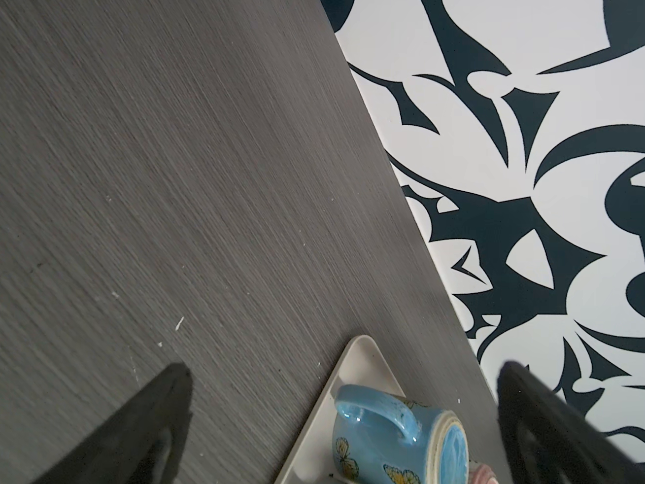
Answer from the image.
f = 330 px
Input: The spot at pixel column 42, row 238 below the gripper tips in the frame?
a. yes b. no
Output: b
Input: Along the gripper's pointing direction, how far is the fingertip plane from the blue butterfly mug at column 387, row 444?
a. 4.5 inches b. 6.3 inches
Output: a
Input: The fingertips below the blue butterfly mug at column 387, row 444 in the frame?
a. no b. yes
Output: a
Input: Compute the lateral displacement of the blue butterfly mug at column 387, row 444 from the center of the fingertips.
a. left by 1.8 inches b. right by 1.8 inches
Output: b
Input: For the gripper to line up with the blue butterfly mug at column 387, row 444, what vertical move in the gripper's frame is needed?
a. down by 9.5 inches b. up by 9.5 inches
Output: a
